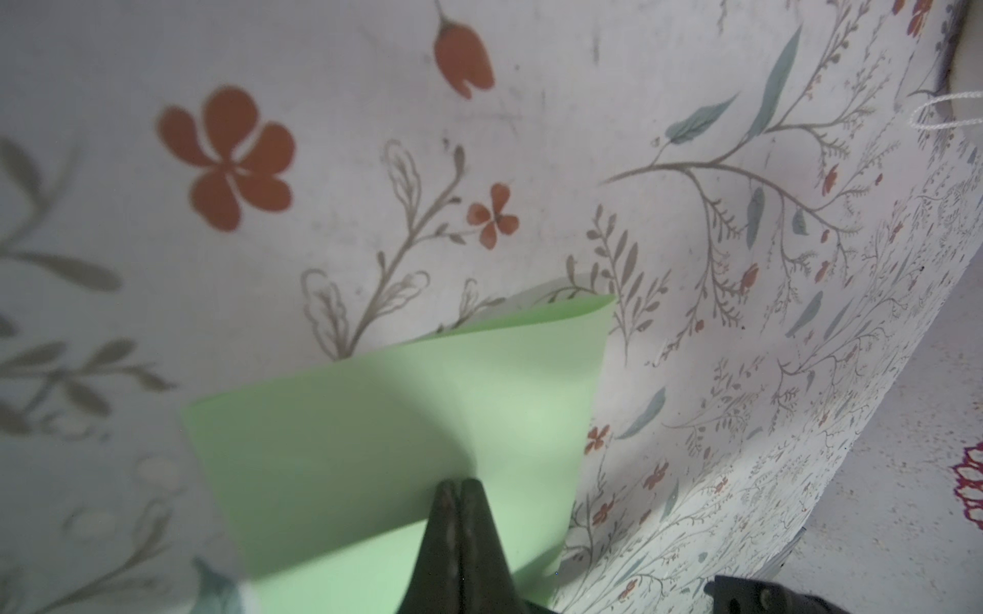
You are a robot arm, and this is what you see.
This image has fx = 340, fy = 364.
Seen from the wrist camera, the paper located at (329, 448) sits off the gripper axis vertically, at 3 cm up.
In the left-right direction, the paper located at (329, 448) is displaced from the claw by 3 cm left.
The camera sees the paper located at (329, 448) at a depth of 7 cm.
